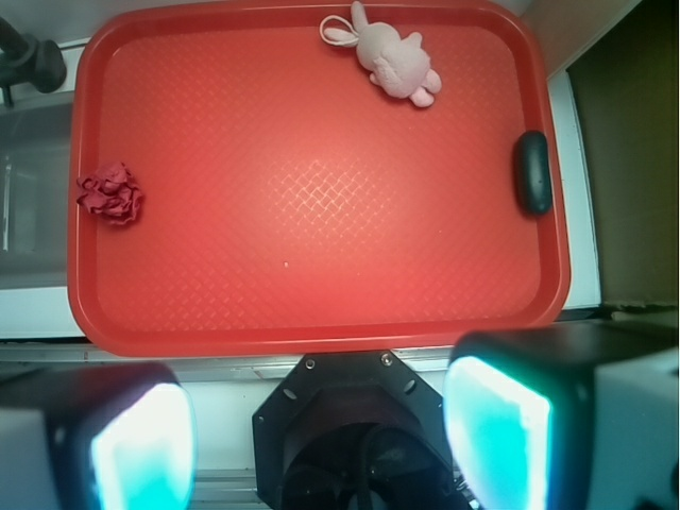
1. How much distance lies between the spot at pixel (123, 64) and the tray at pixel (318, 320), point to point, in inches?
11.1 in
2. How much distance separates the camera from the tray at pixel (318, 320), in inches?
11.2 in
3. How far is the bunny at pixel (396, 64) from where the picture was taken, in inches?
10.4 in
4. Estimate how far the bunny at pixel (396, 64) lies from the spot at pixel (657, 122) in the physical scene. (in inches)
7.6 in
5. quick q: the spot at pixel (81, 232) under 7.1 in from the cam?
no
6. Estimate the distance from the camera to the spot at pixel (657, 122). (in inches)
8.7 in
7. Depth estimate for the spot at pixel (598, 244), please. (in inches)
11.6 in
